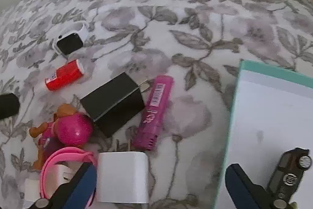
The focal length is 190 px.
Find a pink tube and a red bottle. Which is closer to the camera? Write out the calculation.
Pink tube: at (154, 113), depth ~ 18.0 cm
Red bottle: at (65, 79), depth ~ 21.6 cm
Depths: 18.0 < 21.6
Answer: pink tube
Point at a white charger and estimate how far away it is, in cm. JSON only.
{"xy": [124, 177], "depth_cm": 14.0}
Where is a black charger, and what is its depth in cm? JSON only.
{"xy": [114, 103], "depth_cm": 15.8}
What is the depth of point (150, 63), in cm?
22.2
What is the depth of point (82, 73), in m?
0.228
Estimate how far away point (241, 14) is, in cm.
24.7
